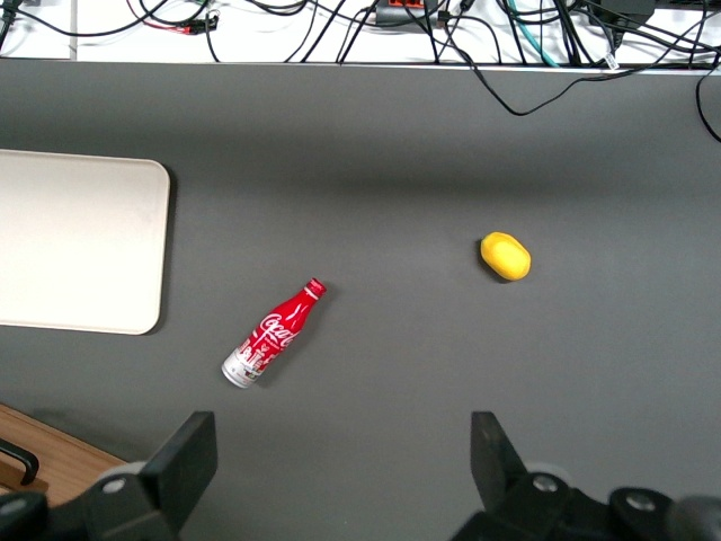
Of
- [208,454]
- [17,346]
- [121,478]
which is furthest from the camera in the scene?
[17,346]

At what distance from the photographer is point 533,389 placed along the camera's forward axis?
2.193 feet

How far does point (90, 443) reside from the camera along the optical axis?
2.174ft

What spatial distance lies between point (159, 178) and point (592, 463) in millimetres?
804

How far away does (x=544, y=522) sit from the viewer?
0.265ft

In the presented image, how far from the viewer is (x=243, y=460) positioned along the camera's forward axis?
662 millimetres

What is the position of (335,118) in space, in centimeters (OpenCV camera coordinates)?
(-4.7, -23.7, 67.4)

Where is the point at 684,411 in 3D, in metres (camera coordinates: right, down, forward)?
(0.498, 0.220, 0.671)

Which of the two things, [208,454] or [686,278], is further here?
[686,278]

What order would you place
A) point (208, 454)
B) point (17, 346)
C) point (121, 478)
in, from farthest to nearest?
point (17, 346) → point (208, 454) → point (121, 478)

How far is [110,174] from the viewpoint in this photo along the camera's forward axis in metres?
0.669

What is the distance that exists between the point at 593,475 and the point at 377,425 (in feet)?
1.125

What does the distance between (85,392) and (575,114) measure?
0.879 metres

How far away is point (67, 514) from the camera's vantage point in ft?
0.313

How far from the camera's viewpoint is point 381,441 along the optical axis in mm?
664

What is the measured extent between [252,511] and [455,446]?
32.6cm

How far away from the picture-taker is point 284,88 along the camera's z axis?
67.4 cm

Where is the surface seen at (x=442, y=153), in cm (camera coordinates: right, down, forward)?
(11.9, -18.2, 67.5)

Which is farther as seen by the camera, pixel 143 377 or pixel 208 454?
pixel 143 377

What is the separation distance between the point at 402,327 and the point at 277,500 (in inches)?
12.90

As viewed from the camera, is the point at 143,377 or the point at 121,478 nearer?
the point at 121,478

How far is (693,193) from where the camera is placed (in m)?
0.680

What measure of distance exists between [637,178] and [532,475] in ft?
2.376
